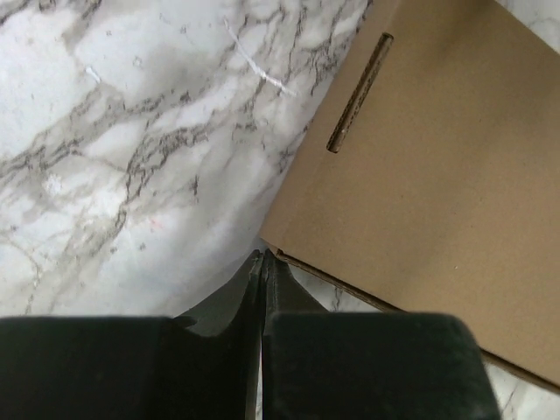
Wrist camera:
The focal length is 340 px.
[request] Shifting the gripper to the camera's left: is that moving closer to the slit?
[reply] No.
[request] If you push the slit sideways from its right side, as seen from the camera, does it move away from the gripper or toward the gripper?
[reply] Toward the gripper.
